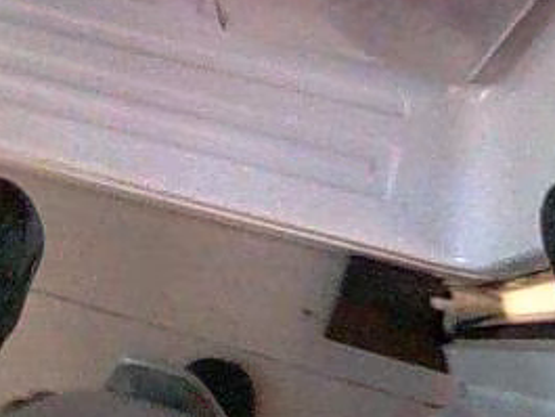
| the spot at pixel 65,91 z-depth | 50 centimeters |
| the spot at pixel 340,130 depth | 52 centimeters |
| d_depth(the spot at pixel 290,357, the spot at pixel 275,179) | 11 centimeters |
| lens-to-spot at pixel 210,95 distance | 52 centimeters |
| the spot at pixel 340,130 distance from the spot at pixel 290,357 | 20 centimeters |
| the spot at pixel 260,376 z-depth | 65 centimeters |
| range to the spot at pixel 49,346 | 64 centimeters |
